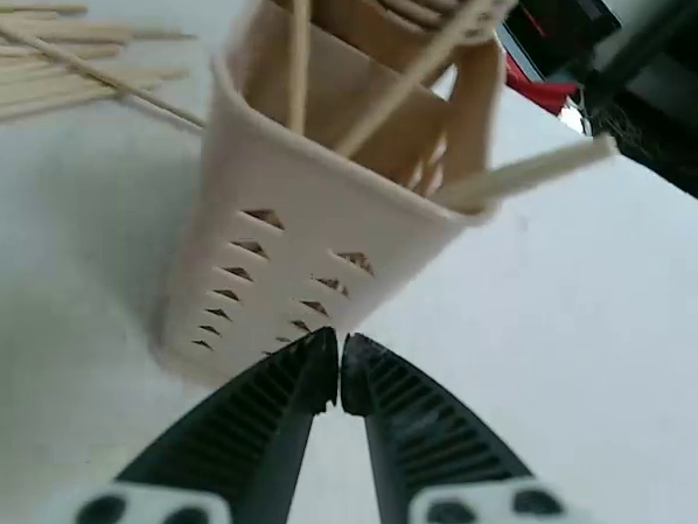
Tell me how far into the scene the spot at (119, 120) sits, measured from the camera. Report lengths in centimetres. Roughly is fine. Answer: 31 centimetres
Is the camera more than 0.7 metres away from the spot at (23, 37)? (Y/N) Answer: N
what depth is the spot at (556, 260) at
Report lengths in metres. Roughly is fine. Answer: 0.42 metres
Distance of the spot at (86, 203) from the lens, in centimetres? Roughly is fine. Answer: 28 centimetres
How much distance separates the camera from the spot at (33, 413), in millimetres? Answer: 228 millimetres
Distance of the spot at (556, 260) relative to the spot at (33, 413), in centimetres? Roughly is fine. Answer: 36 centimetres
